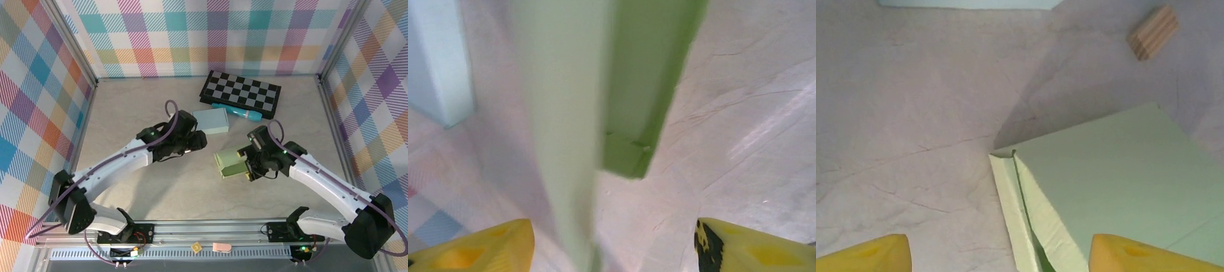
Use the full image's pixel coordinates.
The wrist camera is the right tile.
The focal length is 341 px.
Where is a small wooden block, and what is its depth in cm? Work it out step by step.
Location: (1152, 31)
Endpoints: (1141, 20), (1164, 42)
Size in pixels = sqrt((1164 - 1141)^2 + (42 - 20)^2) = 32 px
True size ≈ 3.3 cm
Depth = focal length * true size / size in pixels = 341 * 3.3 / 32 = 35.2 cm
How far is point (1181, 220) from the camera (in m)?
0.220
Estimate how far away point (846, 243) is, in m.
0.229
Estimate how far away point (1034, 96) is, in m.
0.296
